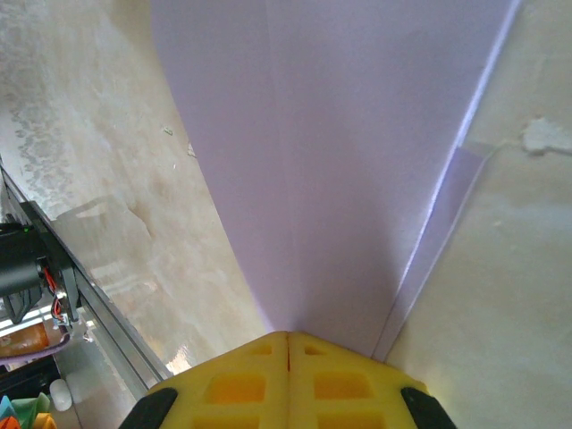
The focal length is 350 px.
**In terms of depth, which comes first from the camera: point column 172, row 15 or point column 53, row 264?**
point column 172, row 15

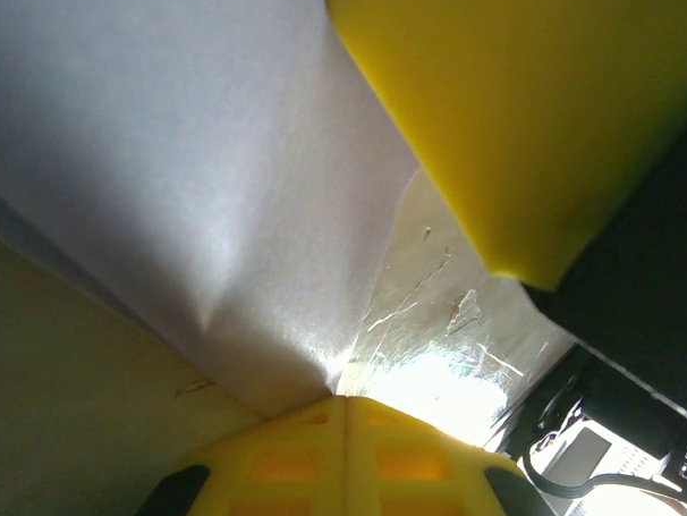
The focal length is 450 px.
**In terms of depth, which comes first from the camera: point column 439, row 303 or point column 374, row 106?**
point column 374, row 106

